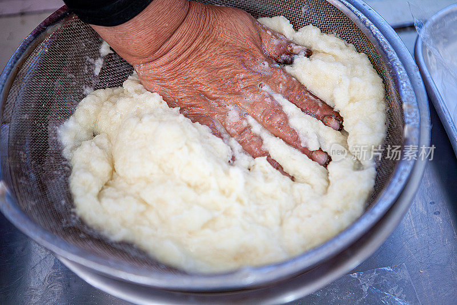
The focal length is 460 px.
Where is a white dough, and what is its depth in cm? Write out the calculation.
Location: (212, 193)
Edges: (73, 195), (381, 141)
Size in pixels = √((381 - 73)² + (195 - 141)²) = 313 px
Real size ≈ 25.0 cm
Depth = focal length × real size / size in pixels = 460 × 25.0 / 313 = 36.7 cm
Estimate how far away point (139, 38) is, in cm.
38.4
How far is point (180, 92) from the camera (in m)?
0.421
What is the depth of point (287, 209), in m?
0.355
